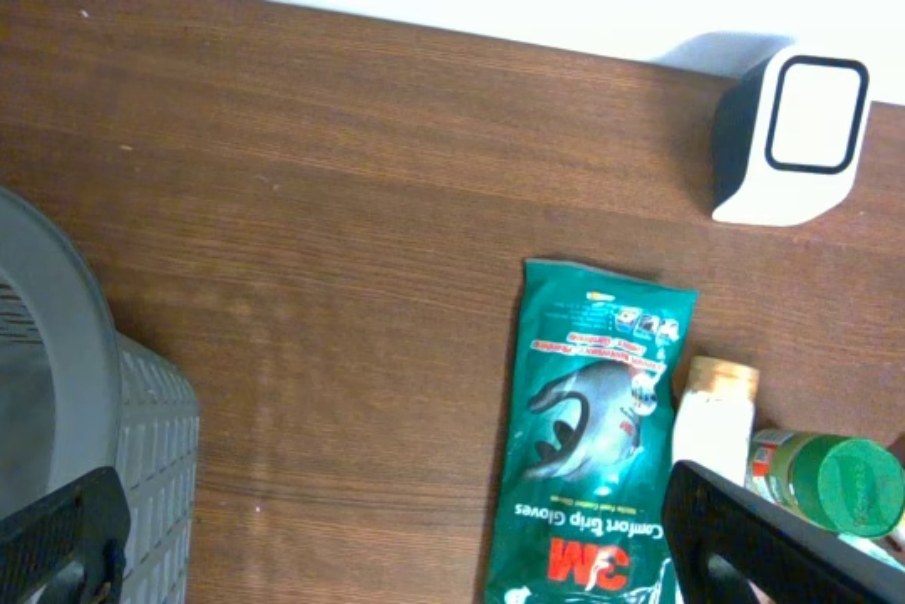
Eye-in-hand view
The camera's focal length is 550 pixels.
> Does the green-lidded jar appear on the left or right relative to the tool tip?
Right.
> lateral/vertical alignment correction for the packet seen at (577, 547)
13.4 centimeters to the right, 26.9 centimeters down.
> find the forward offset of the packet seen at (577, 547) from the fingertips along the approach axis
21.2 centimeters.
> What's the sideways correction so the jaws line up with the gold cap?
25.0 centimeters to the right.
